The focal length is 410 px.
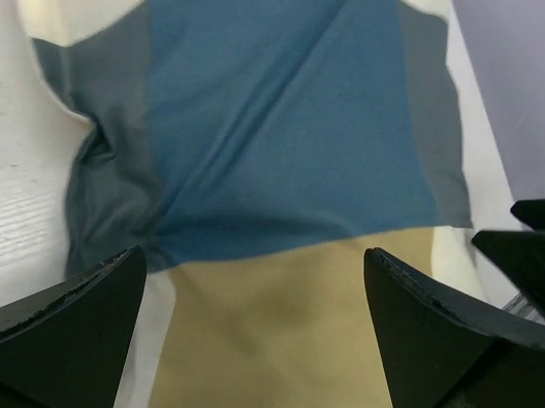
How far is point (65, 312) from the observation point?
91 millimetres

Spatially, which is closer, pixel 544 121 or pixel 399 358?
pixel 399 358

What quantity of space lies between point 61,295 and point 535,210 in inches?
13.97

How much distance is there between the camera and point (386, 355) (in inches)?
4.85

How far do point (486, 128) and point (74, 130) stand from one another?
1.913 ft

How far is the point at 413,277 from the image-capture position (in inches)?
4.33

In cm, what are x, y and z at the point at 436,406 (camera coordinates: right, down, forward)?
(3.5, 4.4, 8.7)

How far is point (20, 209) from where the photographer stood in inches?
11.50

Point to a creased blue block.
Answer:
[273, 111]

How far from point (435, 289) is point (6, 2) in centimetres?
35.9

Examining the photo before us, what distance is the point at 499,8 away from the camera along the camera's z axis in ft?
2.008

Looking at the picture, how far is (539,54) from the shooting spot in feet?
1.944

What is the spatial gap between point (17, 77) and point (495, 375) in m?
0.350

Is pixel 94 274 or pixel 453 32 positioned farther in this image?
pixel 453 32

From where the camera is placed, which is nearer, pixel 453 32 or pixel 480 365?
pixel 480 365

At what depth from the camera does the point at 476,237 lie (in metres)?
0.272

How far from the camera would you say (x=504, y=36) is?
0.619 metres

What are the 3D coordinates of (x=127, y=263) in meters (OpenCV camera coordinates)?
(-0.048, 0.019, 0.132)
